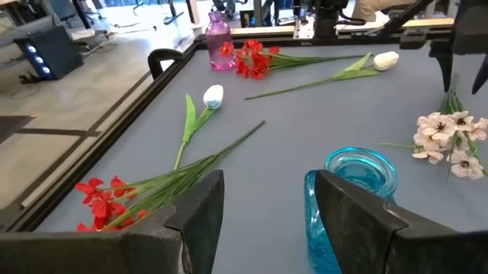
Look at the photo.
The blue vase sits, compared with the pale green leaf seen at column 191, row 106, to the right in the photo.
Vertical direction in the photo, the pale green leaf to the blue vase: down.
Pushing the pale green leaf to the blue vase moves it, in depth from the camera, closer
